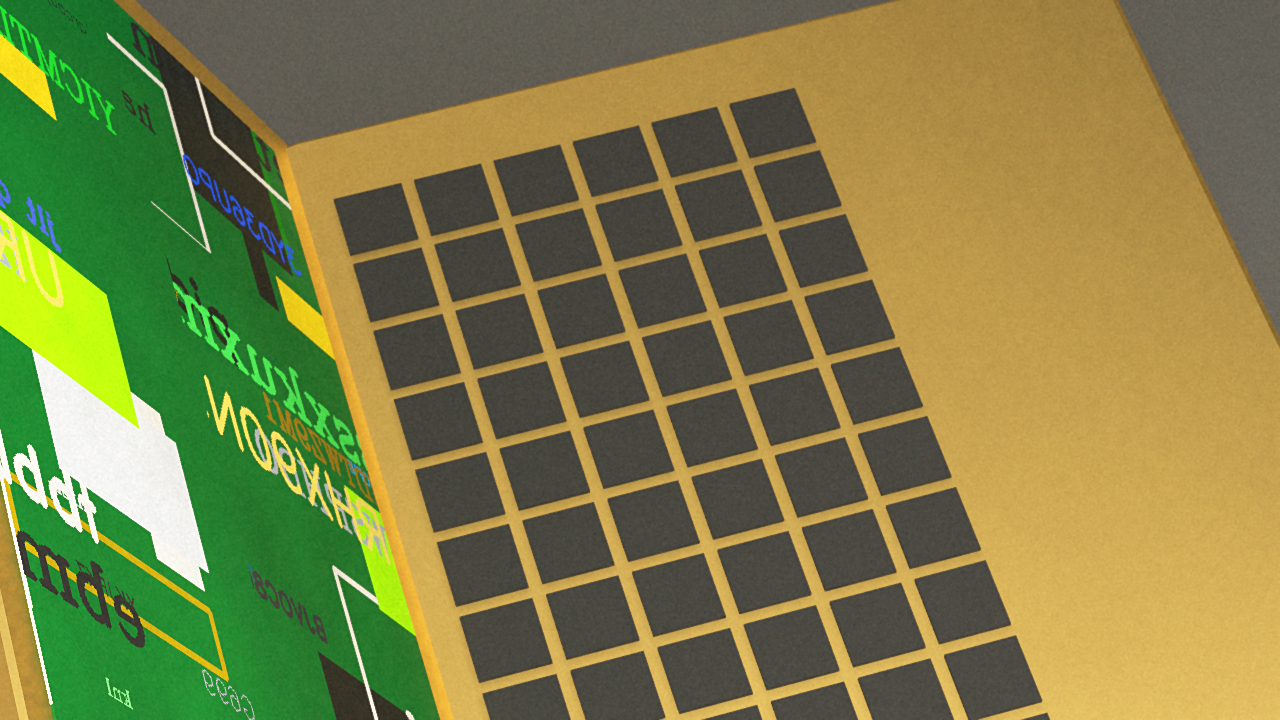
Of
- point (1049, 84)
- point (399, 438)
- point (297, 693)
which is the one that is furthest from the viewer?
point (1049, 84)

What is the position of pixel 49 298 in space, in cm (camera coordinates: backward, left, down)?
(-59.8, 10.5, -1.1)

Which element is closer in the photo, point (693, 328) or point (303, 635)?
point (303, 635)

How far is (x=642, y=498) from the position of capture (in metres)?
0.727

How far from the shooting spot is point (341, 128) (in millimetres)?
799

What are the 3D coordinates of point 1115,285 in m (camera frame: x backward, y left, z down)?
(-0.757, -0.107, -0.017)

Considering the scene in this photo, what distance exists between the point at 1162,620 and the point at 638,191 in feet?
0.519

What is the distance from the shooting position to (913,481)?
728mm

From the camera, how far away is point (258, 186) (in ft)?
2.446

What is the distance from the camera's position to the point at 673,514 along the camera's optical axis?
72.4cm

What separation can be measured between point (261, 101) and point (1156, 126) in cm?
21.2

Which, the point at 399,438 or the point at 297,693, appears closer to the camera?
the point at 297,693

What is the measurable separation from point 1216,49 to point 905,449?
146 mm

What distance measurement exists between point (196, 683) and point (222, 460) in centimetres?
7.4

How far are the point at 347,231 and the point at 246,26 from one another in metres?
0.077

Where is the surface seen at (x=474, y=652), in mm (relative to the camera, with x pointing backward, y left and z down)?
(-706, 35, 61)

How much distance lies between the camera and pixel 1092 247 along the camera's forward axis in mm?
763

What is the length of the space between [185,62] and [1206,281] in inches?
9.18

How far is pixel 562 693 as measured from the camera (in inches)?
27.59

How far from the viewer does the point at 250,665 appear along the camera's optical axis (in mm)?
605

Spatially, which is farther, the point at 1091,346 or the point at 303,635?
the point at 1091,346

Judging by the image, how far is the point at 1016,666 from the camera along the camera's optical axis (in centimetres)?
70.3

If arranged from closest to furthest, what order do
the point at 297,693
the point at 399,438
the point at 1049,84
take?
the point at 297,693
the point at 399,438
the point at 1049,84
